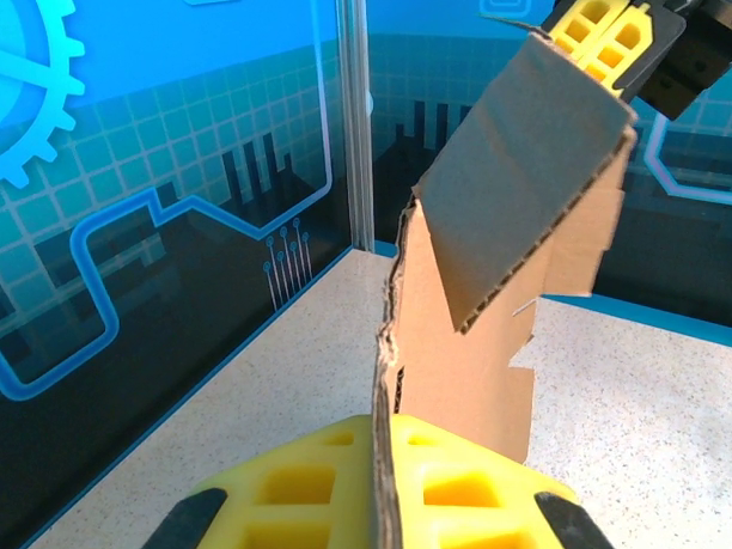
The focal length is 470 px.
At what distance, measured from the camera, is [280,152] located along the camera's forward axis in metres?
0.745

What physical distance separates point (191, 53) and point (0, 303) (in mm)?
347

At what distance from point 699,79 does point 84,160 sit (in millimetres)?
527

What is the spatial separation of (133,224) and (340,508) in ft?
1.863

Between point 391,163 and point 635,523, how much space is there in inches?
26.91

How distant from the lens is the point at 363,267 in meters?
0.927

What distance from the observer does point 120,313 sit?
1.846 feet

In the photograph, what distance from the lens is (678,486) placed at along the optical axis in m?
0.523

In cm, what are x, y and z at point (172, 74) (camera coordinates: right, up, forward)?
(-22.8, 23.6, 54.7)

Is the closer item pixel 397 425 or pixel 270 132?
pixel 397 425

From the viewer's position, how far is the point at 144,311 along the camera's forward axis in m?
0.592

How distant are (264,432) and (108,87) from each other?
445mm

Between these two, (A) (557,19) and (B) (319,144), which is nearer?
(A) (557,19)

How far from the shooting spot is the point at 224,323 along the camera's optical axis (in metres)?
0.730

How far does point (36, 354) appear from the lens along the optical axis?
1.596 feet

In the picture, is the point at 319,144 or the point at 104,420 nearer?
the point at 104,420

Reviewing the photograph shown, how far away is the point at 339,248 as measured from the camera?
0.981 meters

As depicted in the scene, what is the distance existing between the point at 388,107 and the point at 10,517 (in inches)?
31.08

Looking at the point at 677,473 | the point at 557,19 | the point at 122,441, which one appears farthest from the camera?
the point at 122,441

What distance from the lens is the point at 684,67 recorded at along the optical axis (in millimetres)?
235

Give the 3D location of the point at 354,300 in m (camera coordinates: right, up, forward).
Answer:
(-0.020, -0.047, 0.840)

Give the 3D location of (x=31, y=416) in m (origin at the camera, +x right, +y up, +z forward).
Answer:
(-0.355, -0.151, 0.496)

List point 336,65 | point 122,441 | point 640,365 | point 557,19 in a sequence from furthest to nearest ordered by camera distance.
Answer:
point 336,65 → point 640,365 → point 122,441 → point 557,19
